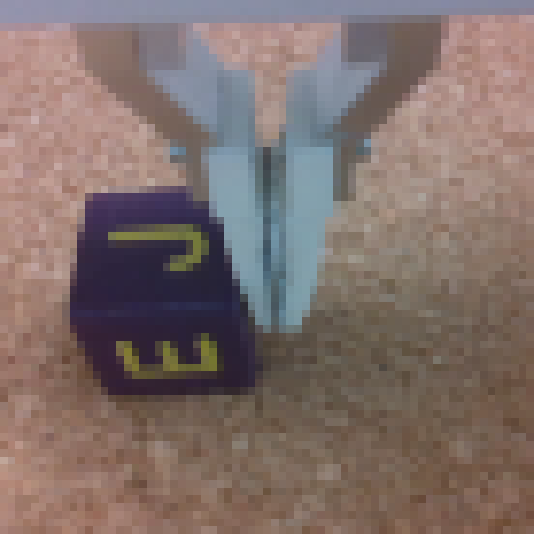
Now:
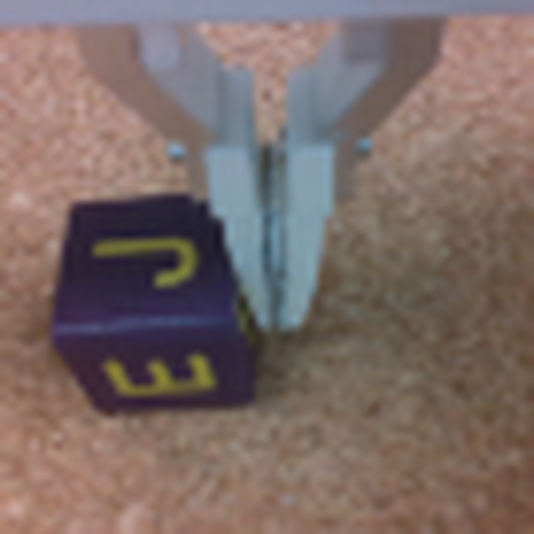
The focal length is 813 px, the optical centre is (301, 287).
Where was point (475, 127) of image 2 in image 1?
out of view
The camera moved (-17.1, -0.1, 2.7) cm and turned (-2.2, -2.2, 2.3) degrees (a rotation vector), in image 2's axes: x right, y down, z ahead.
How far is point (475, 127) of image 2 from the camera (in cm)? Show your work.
Match in image 1: out of view, so can't triangulate
Depth by eye ≈ 22.3 cm
